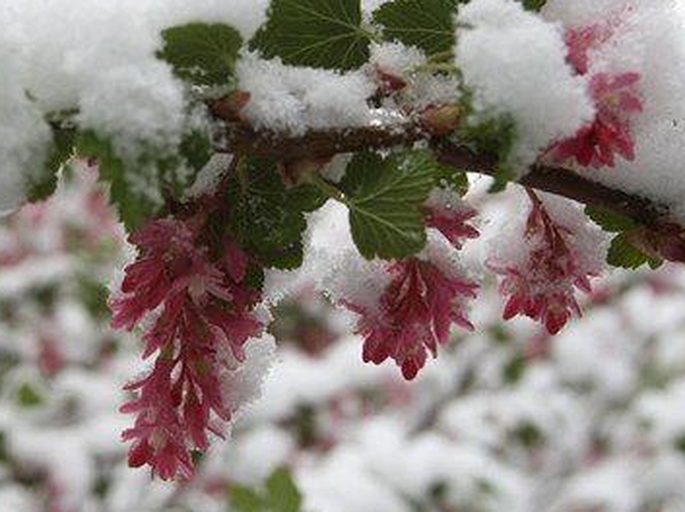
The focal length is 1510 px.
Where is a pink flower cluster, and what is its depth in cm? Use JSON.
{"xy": [183, 338], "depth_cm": 31.7}
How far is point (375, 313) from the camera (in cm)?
33.0
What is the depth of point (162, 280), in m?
0.308
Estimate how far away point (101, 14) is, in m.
0.284
